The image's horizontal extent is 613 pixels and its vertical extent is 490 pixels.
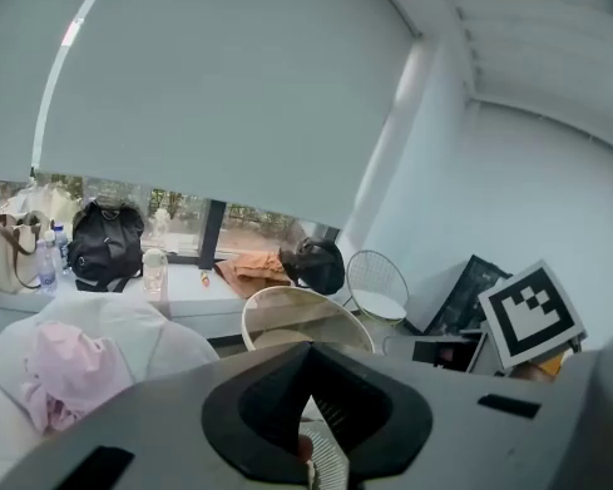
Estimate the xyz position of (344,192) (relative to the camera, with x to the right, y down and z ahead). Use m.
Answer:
(0.255, -0.361, 1.257)

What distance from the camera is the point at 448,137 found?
1.481 m

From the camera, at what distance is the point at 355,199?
136.1 centimetres

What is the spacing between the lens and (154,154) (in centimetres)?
58.3

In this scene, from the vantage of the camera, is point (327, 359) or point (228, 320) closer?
point (327, 359)

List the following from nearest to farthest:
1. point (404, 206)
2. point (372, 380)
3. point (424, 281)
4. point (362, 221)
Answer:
point (372, 380), point (362, 221), point (404, 206), point (424, 281)

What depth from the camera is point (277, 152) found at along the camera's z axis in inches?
34.59

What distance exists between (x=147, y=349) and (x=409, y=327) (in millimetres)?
2319

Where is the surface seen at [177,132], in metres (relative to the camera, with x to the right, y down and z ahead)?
(-0.500, -0.445, 0.597)

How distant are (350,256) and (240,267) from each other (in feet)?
2.612

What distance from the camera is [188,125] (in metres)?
0.612

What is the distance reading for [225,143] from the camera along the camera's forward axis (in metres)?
0.724

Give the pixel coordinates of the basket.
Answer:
[330,471]

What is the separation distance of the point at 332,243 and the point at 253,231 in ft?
1.889

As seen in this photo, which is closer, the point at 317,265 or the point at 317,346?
the point at 317,346

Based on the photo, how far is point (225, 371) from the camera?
6.9cm

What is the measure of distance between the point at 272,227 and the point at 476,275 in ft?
5.488

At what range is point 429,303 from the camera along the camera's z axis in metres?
1.797
